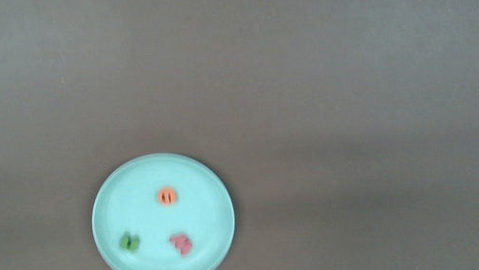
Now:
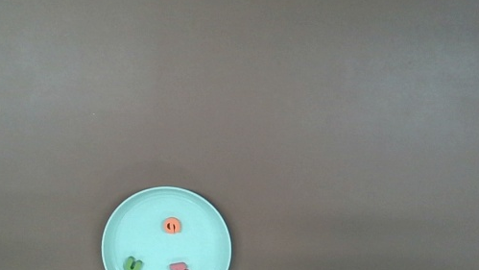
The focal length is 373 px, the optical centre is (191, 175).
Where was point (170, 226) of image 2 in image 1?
[165, 196]
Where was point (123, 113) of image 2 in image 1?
[97, 75]
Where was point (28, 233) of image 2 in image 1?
[10, 221]
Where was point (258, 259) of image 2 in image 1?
[264, 222]
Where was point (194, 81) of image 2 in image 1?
[175, 28]
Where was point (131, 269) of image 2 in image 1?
[127, 247]
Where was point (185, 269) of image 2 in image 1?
[186, 240]
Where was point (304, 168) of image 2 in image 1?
[308, 118]
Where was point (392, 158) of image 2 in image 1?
[404, 96]
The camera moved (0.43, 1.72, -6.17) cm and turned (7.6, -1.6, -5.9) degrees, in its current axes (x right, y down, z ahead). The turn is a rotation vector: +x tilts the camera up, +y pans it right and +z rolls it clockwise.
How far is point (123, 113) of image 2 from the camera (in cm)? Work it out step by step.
Same point in image 1: (97, 75)
Lens distortion: small
With the camera's turn undone = (97, 75) rotated by (-7.6, 1.6, 5.9) degrees = (118, 119)
Parallax in y = 119 − 113 = 6 px, too small to triangulate
Depth ≈ 56.7 cm
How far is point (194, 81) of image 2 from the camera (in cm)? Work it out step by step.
Same point in image 1: (175, 28)
Lens distortion: small
With the camera's turn undone = (175, 28) rotated by (-7.6, 1.6, 5.9) degrees = (198, 82)
Parallax in x = 198 − 194 = 4 px, too small to triangulate
Depth ≈ 55.6 cm
